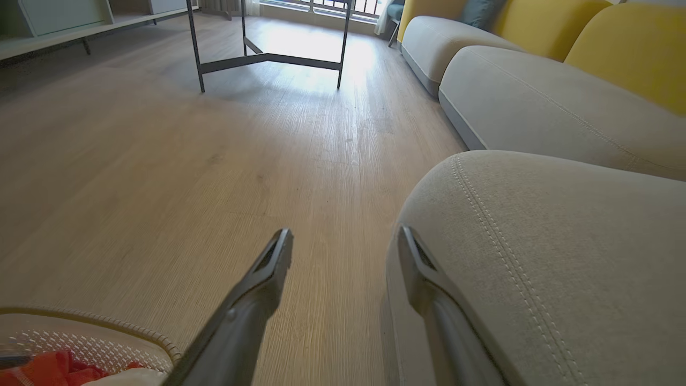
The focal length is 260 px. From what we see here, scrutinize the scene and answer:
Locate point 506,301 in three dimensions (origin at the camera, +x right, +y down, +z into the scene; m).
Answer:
(0.129, 0.083, 0.204)

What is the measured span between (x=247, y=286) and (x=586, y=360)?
20.9 centimetres

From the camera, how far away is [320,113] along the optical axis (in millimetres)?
1206

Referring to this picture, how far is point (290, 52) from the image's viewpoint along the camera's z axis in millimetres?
1978

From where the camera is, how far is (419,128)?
120.8 cm

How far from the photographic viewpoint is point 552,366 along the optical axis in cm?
16.3

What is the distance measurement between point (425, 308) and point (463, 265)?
0.653 ft

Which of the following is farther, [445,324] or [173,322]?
[173,322]

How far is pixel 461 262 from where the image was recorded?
255mm

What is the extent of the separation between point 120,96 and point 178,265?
3.212 feet

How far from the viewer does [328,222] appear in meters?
0.69

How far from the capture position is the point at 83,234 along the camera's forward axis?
571 mm

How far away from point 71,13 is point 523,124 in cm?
185.3

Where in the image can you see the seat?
[563,258]

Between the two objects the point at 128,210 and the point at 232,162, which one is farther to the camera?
the point at 232,162

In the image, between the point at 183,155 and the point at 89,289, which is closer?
the point at 89,289

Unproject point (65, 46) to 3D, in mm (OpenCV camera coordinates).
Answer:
(-1649, -894, 1504)

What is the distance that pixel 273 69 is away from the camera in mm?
1618
